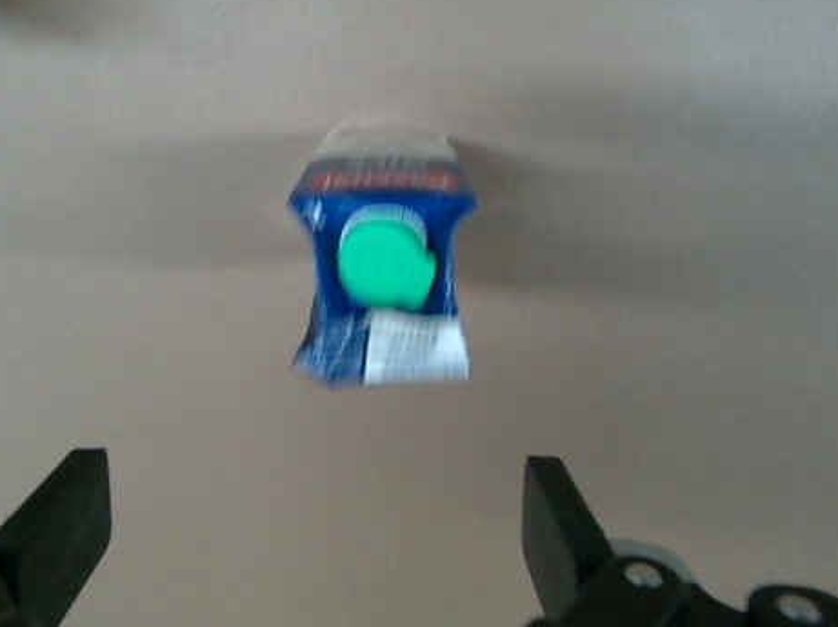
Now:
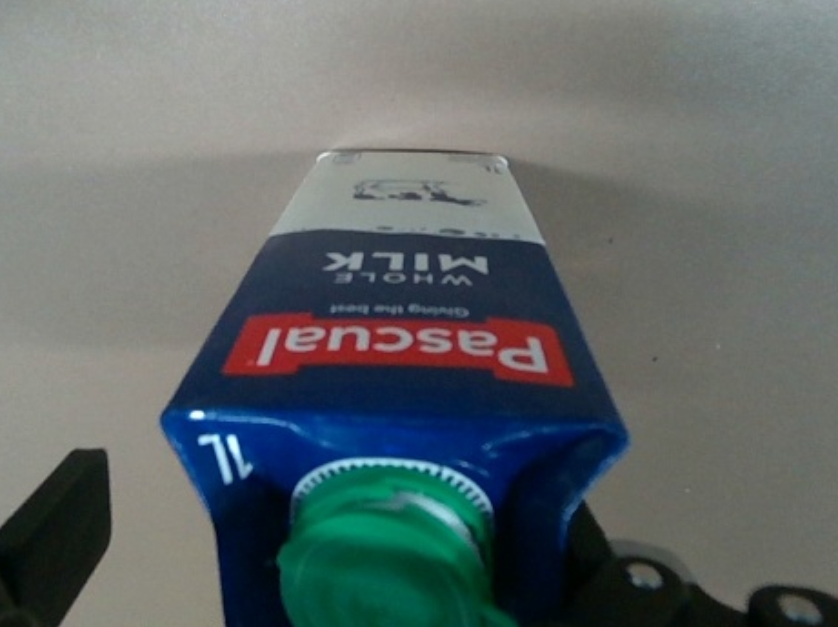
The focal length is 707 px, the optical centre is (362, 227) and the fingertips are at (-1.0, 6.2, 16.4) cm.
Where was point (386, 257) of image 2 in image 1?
[376, 161]
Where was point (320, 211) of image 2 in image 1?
[335, 151]
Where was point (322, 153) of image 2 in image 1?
[330, 131]
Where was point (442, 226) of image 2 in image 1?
[404, 154]
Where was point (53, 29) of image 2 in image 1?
[157, 54]
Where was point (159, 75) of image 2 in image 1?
[225, 83]
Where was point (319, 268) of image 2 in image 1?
[344, 164]
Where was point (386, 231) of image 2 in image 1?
[375, 154]
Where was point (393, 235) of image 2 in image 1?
[379, 156]
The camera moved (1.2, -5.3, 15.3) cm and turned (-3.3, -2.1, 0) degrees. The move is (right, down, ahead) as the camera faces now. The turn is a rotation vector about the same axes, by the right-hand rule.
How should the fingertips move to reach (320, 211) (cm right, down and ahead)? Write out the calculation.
In image 1: (335, 151)
Lens distortion: small
Corrected for the turn = (335, 151) rotated by (3.3, 2.1, 0) degrees = (361, 110)
Shift in y = 110 - 211 = -101 px
Pixels from centre = 110 - 227 = -117 px
Depth = (focal length * move down - pixels from centre * move ahead) / shift = (707 * (-5.3) - (-117) * 15.3) / (-101) = (-3747.1 - (-1790.1)) / (-101) = -1957 / (-101) = 19.4 cm
Right of the camera = (x - centre x) * depth / focal length = (320 - 362) * 19.4 / 707 = -1.2 cm
Down from the camera = (y - centre y) * depth / focal length = (211 - 227) * 19.4 / 707 = -0.4 cm
Offset = (right, down, depth) - fingertips = (-1.2, -0.4, 19.4) - (-1.0, 6.2, 16.4) = (-0.2, -6.6, 3.0) cm
Would the fingertips close on that exact spot? no
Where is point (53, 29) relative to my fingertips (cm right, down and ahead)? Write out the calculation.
In image 1: (157, 54)
Lens distortion: small
Corrected for the turn = (157, 54) rotated by (3.3, 2.1, 0) degrees = (182, 12)
Shift in x = 182 - 53 = 129 px
Pixels from centre = 182 - 362 = -180 px
Depth = (focal length * move right - pixels from centre * move ahead) / shift = (707 * 1.2 - (-180) * 15.3) / 129 = (848.4 - (-2754)) / 129 = 3602.4 / 129 = 27.9 cm
Right of the camera = (x - centre x) * depth / focal length = (53 - 362) * 27.9 / 707 = -12.2 cm
Down from the camera = (y - centre y) * depth / focal length = (29 - 227) * 27.9 / 707 = -7.8 cm
Offset = (right, down, depth) - fingertips = (-12.2, -7.8, 27.9) - (-1.0, 6.2, 16.4) = (-11.2, -14.0, 11.5) cm
Would the fingertips close on that exact spot? no
